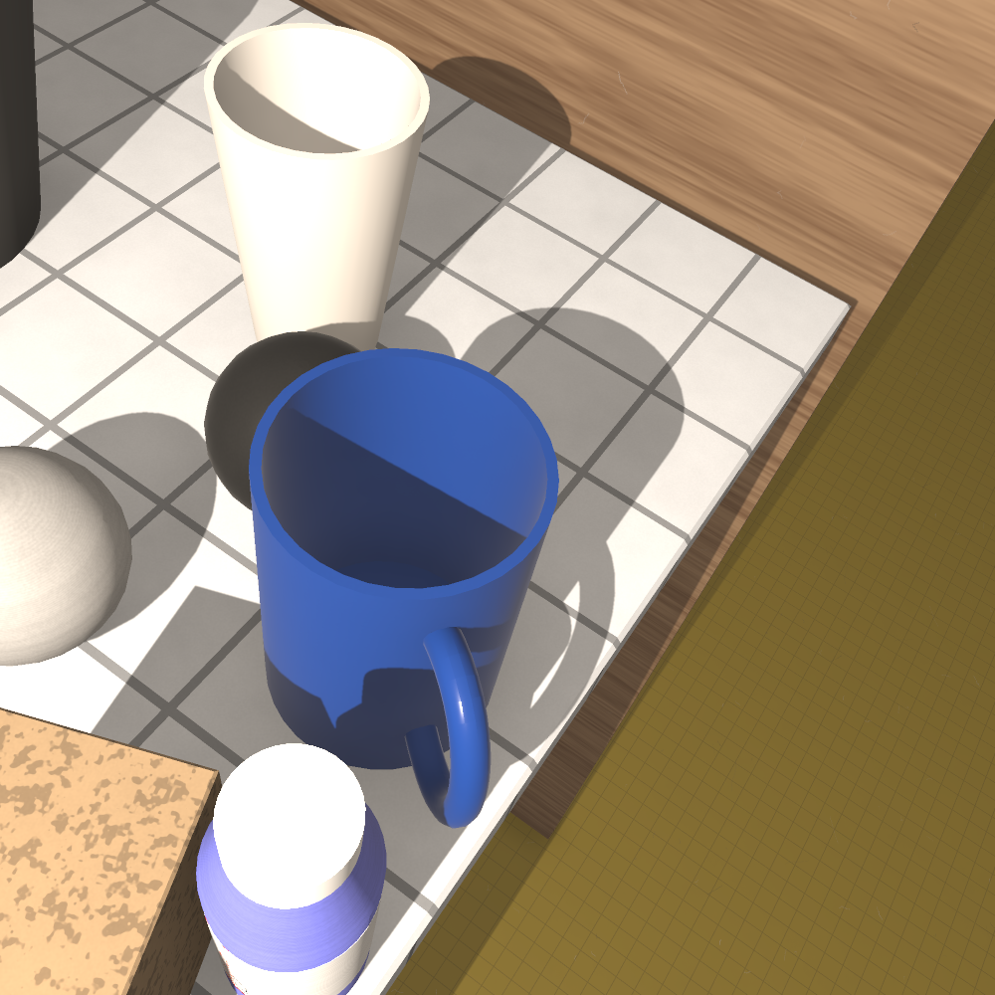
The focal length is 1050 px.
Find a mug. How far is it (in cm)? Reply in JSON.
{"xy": [397, 514], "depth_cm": 34.7}
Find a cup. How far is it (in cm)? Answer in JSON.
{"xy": [316, 203], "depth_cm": 33.7}
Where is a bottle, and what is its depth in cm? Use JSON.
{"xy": [292, 874], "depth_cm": 20.4}
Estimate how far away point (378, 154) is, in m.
0.328
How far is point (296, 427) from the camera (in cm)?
28.3
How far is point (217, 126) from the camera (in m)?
0.330
